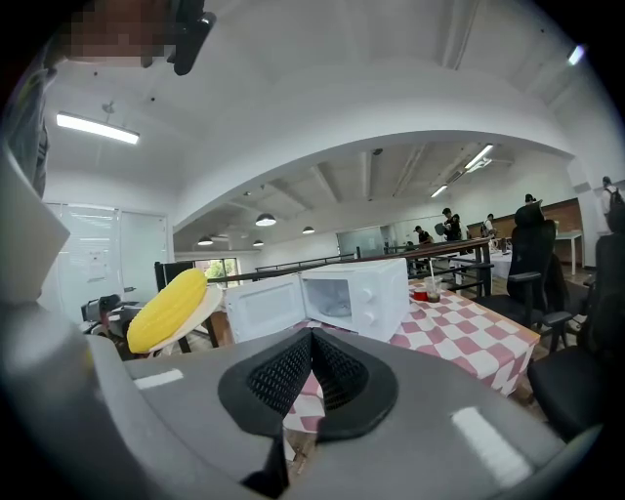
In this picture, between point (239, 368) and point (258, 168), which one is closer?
point (239, 368)

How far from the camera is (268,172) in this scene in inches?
62.97

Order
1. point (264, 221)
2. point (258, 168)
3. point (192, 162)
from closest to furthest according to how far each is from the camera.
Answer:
point (258, 168), point (192, 162), point (264, 221)

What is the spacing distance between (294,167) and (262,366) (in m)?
1.862

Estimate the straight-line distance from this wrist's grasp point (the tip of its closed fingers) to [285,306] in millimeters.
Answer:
596

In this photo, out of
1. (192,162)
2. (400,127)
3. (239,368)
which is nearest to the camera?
(239,368)

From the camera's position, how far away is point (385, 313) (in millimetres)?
396

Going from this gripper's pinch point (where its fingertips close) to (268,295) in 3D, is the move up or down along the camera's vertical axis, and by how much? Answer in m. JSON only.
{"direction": "down", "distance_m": 0.135}

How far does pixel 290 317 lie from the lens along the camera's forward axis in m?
0.656

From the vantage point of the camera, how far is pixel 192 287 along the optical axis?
0.583 feet

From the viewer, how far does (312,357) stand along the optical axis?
0.097 meters

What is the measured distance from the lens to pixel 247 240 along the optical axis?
5.296 metres

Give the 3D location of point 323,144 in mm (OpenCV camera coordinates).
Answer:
(103, -1149, 1368)

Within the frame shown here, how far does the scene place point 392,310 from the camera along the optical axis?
1.426 feet

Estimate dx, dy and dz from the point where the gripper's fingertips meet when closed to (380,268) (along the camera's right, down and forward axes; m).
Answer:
(0.215, -0.002, 0.333)

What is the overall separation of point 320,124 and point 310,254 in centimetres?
404.7

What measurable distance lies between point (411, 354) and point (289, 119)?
2250mm

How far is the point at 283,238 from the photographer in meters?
5.287

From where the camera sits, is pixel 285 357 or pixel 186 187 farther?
pixel 186 187

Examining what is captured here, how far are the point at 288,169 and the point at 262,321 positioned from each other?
164.0 centimetres

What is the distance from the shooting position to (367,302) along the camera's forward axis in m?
0.426

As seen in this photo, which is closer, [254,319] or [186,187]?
[254,319]

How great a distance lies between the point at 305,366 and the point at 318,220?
529.6 centimetres

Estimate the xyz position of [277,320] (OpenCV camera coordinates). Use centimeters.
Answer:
(-16.1, 30.7, 61.2)

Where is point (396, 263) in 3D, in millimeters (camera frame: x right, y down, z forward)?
(311, 43, 510)

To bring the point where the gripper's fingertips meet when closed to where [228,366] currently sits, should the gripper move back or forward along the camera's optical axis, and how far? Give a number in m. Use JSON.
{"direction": "back", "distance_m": 0.052}

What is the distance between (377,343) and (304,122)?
2.095 metres
